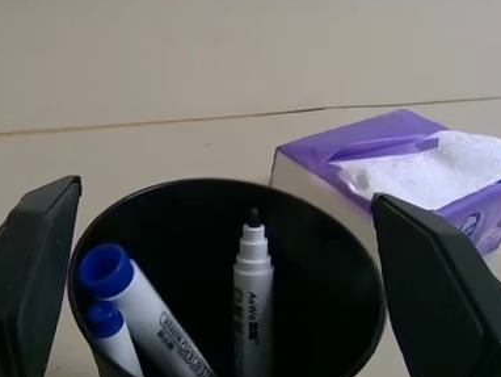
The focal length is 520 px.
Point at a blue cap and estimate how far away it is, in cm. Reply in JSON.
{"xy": [108, 272], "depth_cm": 11.5}
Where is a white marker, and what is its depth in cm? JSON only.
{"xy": [253, 269], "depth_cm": 13.3}
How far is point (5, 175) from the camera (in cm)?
35.9
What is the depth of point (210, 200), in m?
0.15
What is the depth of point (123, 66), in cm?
51.4
